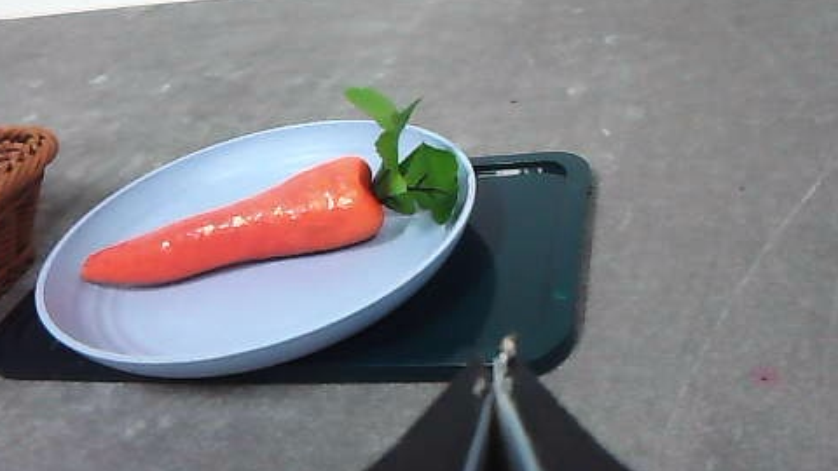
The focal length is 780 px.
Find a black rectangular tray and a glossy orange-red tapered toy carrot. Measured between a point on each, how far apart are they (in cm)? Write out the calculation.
Black rectangular tray: pixel (512, 274), depth ≈ 35.3 cm
Glossy orange-red tapered toy carrot: pixel (327, 208), depth ≈ 36.2 cm
Gap across the image ≈ 9.0 cm
Depth gap = 36.2 - 35.3 = 0.9 cm
Total distance = sqrt(gap across the image^2 + depth gap^2) = sqrt(9.0^2 + 0.9^2) = 9.0 cm
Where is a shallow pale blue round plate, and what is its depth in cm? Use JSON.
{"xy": [241, 318], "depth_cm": 34.7}
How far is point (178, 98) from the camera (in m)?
0.61
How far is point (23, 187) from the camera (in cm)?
39.1
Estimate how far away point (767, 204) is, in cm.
37.4
